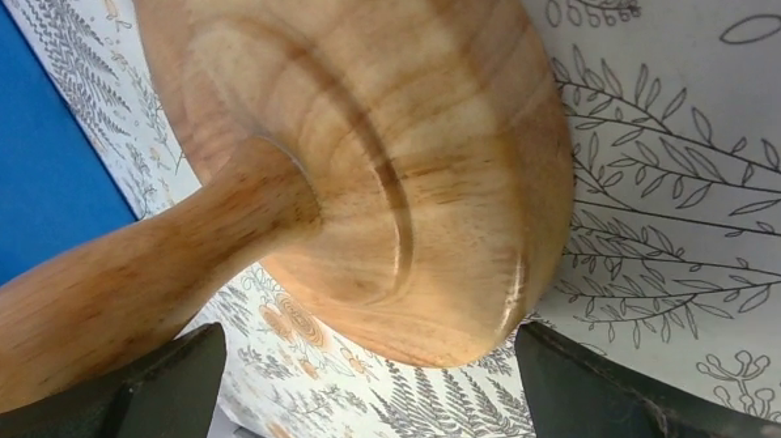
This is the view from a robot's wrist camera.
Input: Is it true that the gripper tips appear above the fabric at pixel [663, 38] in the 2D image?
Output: No.
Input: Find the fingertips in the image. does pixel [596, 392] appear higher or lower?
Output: Lower.
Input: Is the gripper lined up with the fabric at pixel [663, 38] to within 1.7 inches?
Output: No.
